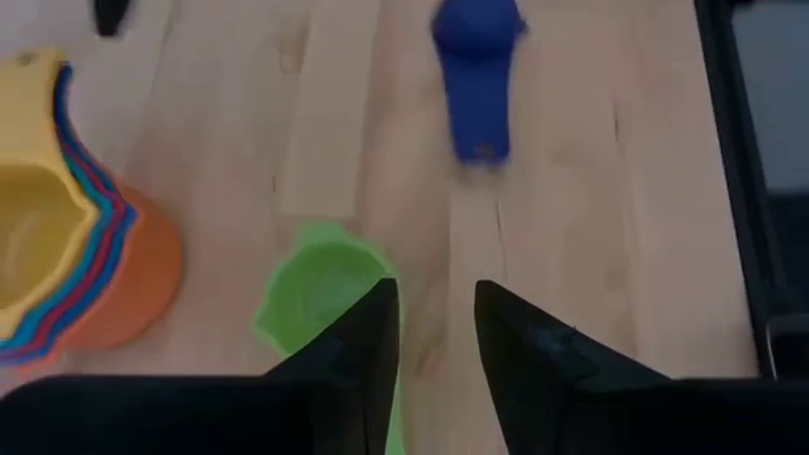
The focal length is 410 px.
To help someone find the green measuring cup at (335, 267), should I tell them to look right of the yellow measuring cup at (48, 214) in the image? Answer in JSON.
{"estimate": "yes"}

If the yellow measuring cup at (48, 214) is dragged toward the green measuring cup at (335, 267), which side of the yellow measuring cup at (48, 214) leads, left or right? Answer in JSON.
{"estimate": "right"}

